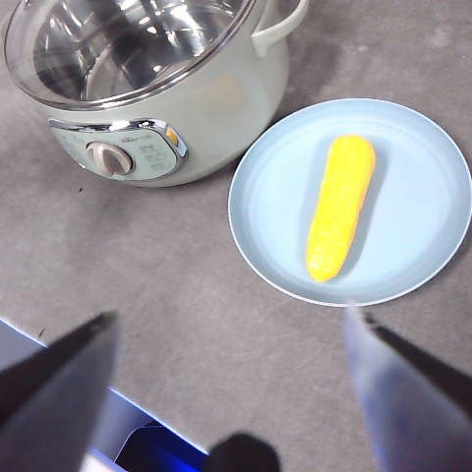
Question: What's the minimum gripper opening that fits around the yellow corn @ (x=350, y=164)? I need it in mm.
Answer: 34 mm.

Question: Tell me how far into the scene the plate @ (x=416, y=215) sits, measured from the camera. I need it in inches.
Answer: 14.6 in.

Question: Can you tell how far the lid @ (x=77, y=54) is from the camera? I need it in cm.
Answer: 45.2 cm.

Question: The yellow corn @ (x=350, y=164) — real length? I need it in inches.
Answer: 5.0 in.

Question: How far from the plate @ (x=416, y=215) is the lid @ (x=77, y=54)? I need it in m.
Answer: 0.363 m.

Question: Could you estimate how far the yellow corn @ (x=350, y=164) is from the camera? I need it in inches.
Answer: 14.5 in.

